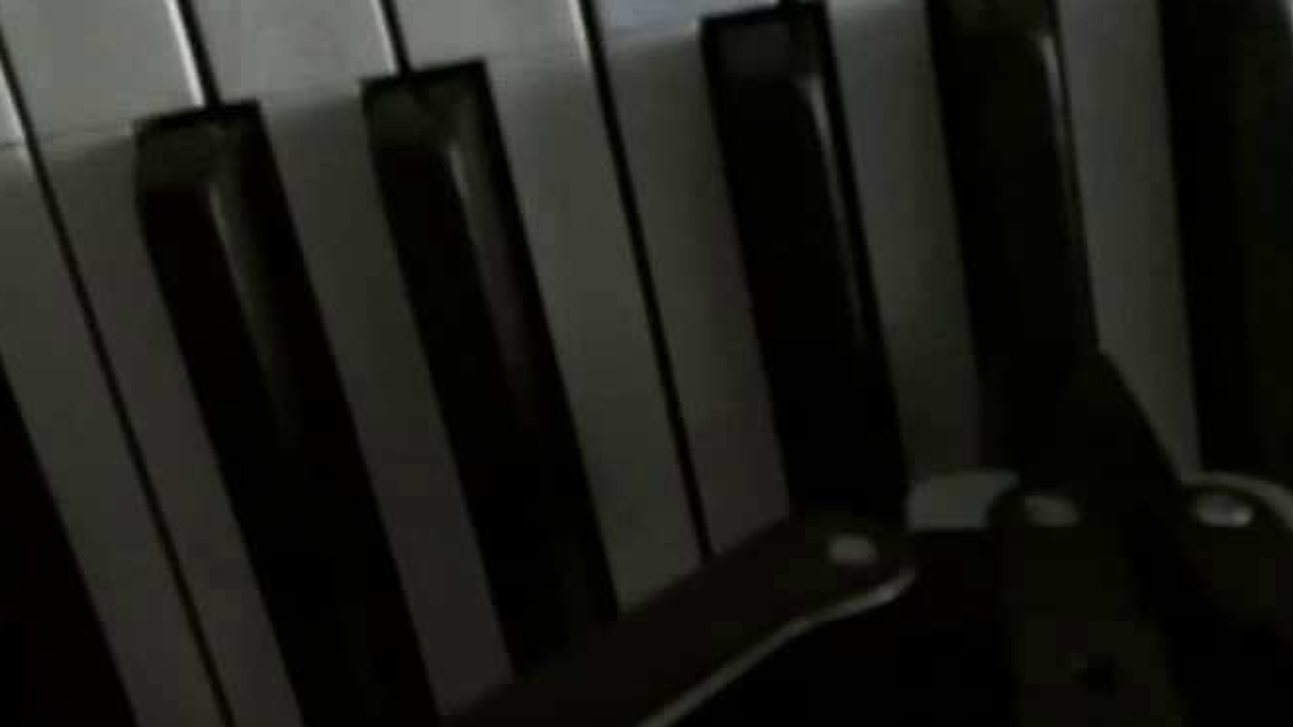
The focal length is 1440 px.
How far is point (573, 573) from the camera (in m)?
0.19
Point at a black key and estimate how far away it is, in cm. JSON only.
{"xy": [430, 112], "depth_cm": 17.0}
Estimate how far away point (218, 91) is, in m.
0.17
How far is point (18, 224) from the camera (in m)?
0.18
